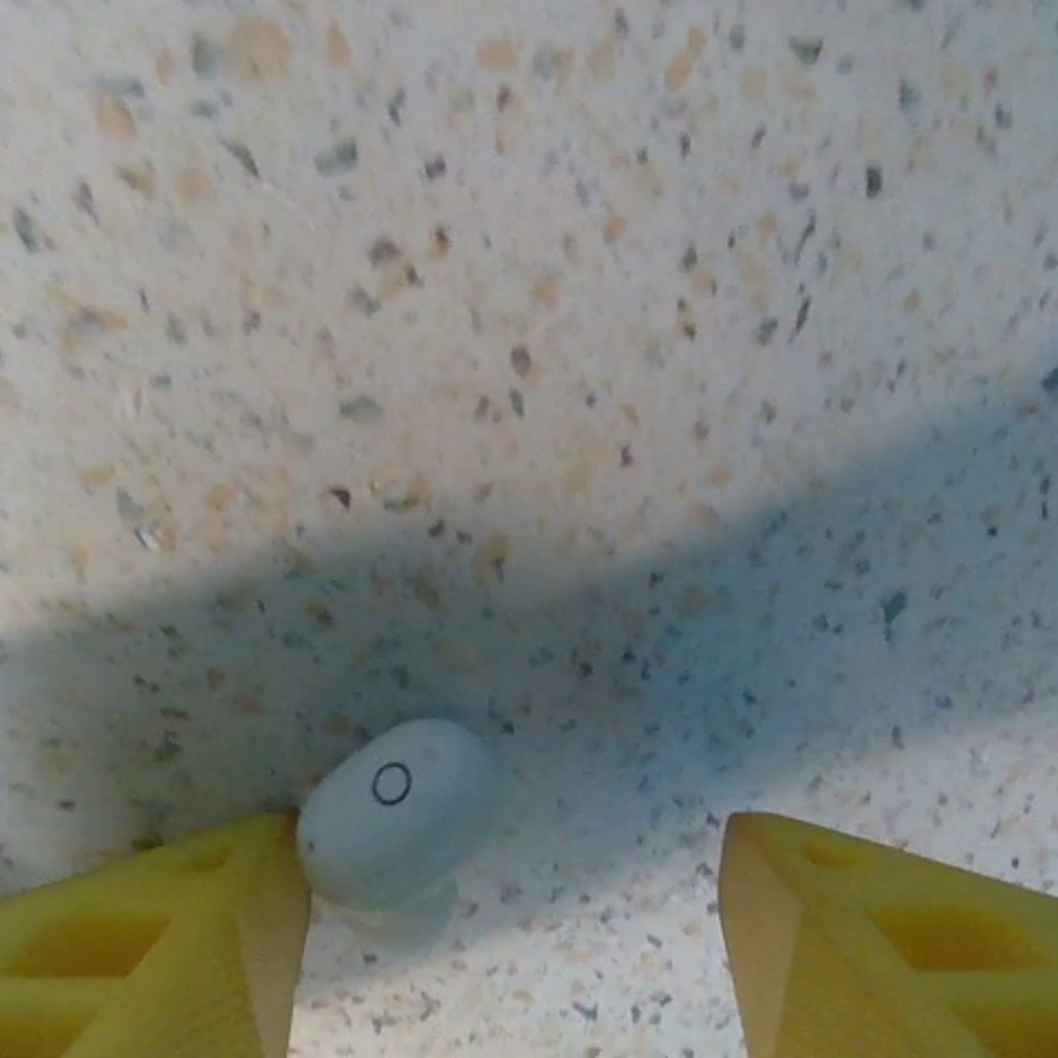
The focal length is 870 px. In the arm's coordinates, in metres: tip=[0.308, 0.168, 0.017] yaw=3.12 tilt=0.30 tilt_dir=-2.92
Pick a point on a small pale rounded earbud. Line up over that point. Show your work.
Small pale rounded earbud: at (393, 812)
Spot straight below the gripper: (496, 818)
Error right in the picture ≈ -0.013 m
Error up in the picture ≈ 0.012 m
Picture right, in the arm's axes = (cos(yaw), sin(yaw)) = (cos(3.12), sin(3.12)) = (-1.000, 0.022)
Picture up, in the arm's axes = (-sin(yaw), cos(yaw)) = (-0.022, -1.000)
Move = error right * picture right + error up * picture up = -0.013 * (-1.000, 0.022) + 0.012 * (-0.022, -1.000) = (0.013, -0.012) m
New position = tip + move = (0.308, 0.168) + (0.013, -0.012) = (0.321, 0.156) m
Length of the move = sqrt(0.013^2 + (-0.012)^2) = 0.018 m
Lined up before moving (within 0.02 m)? 0.018 < 0.02, so yes
